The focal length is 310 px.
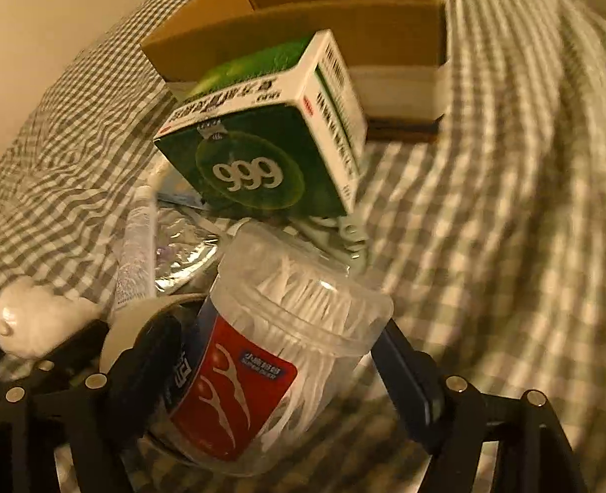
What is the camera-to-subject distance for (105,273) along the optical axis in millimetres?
198

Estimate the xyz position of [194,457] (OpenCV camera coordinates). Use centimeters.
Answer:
(-3.6, 7.5, 8.5)

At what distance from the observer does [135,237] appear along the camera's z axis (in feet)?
0.58

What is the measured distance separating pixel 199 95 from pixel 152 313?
0.390 feet

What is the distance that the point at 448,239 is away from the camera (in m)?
0.15

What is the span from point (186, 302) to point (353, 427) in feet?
0.29

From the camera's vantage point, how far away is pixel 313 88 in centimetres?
11.8

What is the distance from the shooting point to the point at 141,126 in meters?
0.30

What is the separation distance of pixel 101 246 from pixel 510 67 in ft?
1.30

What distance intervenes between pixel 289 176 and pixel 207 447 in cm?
12.1

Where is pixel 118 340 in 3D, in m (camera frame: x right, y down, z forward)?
(-0.071, 0.038, 0.101)

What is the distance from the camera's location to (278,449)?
88 mm

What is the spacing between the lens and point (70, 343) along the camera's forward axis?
4.33 inches

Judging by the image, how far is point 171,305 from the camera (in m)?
0.11

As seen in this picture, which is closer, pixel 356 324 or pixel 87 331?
pixel 356 324

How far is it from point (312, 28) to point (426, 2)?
6.5 cm

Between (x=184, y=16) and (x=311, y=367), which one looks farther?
(x=184, y=16)

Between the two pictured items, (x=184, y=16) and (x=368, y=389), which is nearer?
(x=368, y=389)

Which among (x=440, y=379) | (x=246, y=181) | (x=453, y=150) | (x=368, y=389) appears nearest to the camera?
(x=440, y=379)

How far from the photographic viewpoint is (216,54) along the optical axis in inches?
6.65

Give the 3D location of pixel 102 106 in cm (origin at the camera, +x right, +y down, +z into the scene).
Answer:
(-31.0, -22.0, 36.9)

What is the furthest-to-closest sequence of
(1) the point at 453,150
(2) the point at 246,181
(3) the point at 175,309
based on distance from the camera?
(1) the point at 453,150, (2) the point at 246,181, (3) the point at 175,309

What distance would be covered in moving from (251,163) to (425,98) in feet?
0.38
